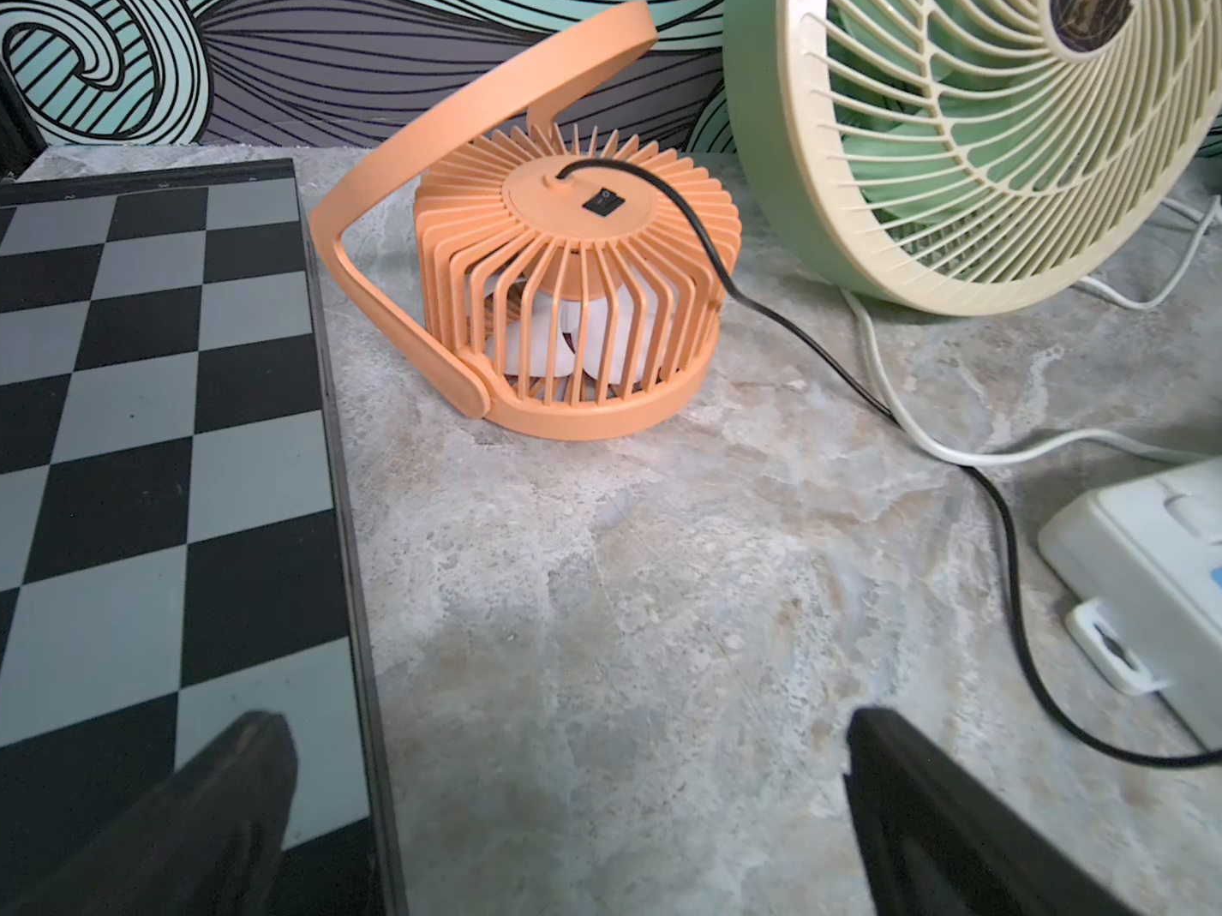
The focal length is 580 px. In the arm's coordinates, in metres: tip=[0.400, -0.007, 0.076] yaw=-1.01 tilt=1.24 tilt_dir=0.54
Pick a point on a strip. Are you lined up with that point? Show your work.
Strip: at (1178, 600)
Spot straight below the gripper: (557, 827)
Error right in the image ≈ 0.179 m
Error up in the image ≈ 0.048 m
Image right, in the arm's axes = (cos(yaw), sin(yaw)) = (cos(-1.01), sin(-1.01)) = (0.532, -0.847)
Image up, in the arm's axes = (-sin(yaw), cos(yaw)) = (0.847, 0.532)
Move = error right · image right + error up · image up = 0.179 · (0.532, -0.847) + 0.048 · (0.847, 0.532) = (0.136, -0.126) m
Goal = tip + move = (0.400, -0.007) + (0.136, -0.126) = (0.536, -0.133) m
Distance to move = √(0.136² + (-0.126)²) = 0.185 m
Lined up (within 0.02 m)? 0.185 ≥ 0.02, so no
